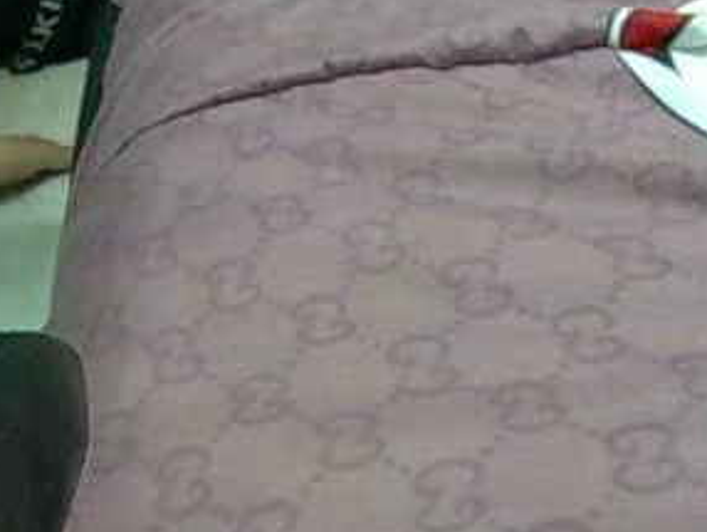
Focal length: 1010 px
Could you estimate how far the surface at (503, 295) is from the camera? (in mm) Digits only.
214
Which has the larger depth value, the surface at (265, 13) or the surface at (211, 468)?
surface at (265, 13)
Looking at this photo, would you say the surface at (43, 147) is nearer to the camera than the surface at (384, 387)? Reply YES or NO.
NO
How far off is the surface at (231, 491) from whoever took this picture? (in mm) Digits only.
191
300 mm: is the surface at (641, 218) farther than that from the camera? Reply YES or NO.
NO
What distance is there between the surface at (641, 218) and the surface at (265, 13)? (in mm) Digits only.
144
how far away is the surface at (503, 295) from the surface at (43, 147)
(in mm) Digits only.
783
